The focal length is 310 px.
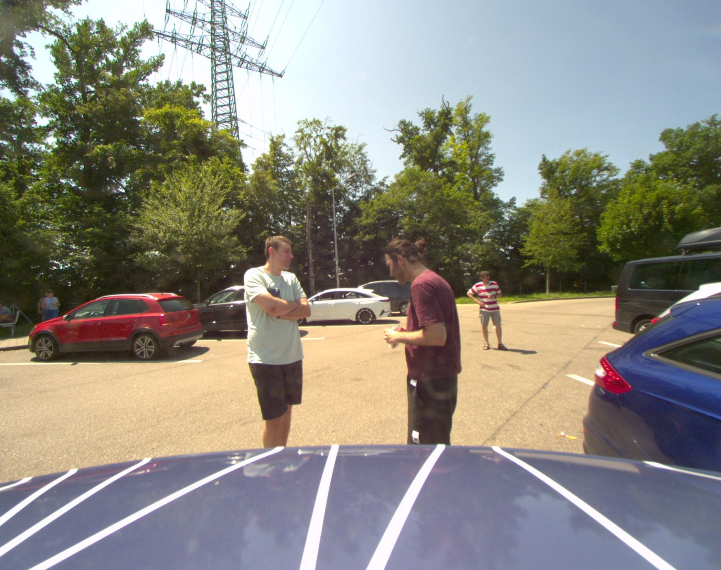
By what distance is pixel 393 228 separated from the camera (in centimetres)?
3256

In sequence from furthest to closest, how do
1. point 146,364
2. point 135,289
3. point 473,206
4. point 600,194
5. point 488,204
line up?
point 600,194 → point 488,204 → point 473,206 → point 135,289 → point 146,364

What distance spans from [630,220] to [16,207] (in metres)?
38.4

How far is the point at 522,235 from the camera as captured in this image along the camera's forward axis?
36.0 meters

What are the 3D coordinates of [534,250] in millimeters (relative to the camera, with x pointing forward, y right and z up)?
(30449, 15934, 3189)

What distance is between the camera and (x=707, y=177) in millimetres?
49440

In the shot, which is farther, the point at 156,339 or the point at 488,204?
the point at 488,204

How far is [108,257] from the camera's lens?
18739 mm

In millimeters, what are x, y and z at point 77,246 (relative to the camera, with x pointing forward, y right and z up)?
(21731, -21165, 2852)

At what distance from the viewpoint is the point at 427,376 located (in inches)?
65.4

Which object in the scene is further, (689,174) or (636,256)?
(689,174)

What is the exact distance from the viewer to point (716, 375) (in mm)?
1487

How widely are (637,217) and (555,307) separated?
14.1 m

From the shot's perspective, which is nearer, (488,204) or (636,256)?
(636,256)

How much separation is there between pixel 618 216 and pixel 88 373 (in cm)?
3564

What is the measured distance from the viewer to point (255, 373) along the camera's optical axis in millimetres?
2160

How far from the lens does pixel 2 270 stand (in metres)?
10.9

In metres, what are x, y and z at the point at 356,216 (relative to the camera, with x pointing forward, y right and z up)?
(30.02, -0.50, 6.49)

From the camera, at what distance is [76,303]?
17.8 m

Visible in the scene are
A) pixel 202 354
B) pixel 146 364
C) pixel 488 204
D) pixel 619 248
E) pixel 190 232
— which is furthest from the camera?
pixel 488 204

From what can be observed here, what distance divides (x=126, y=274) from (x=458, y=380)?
77.8 ft

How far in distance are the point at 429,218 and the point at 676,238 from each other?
19.5m

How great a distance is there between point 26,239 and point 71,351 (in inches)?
378
